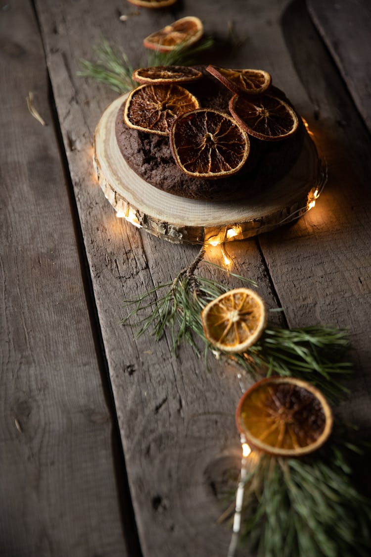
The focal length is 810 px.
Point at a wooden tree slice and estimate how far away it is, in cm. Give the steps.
Pixel: (197, 212)
Edge pixels: (100, 183), (308, 207)
Size in the image = √((308 − 100)² + (207 − 183)²) = 209 px
True size ≈ 19.3 cm
Distance = focal length × true size / size in the image = 810 × 19.3 / 209 = 74.8 cm
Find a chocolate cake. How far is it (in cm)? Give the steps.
Pixel: (220, 188)
Edge pixels: (120, 150), (298, 157)
Size in the image = √((298 − 120)² + (157 − 150)²) = 178 px
True size ≈ 16.1 cm
Distance = focal length × true size / size in the image = 810 × 16.1 / 178 = 73.3 cm
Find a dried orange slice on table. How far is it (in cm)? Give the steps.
Pixel: (285, 417)
Edge pixels: (237, 409), (331, 425)
Size in the image = √((331 − 237)² + (425 − 409)²) = 95 px
True size ≈ 7.4 cm
Distance = focal length × true size / size in the image = 810 × 7.4 / 95 = 63.1 cm
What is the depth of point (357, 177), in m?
0.804
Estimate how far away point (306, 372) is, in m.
0.682
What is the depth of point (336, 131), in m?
0.845
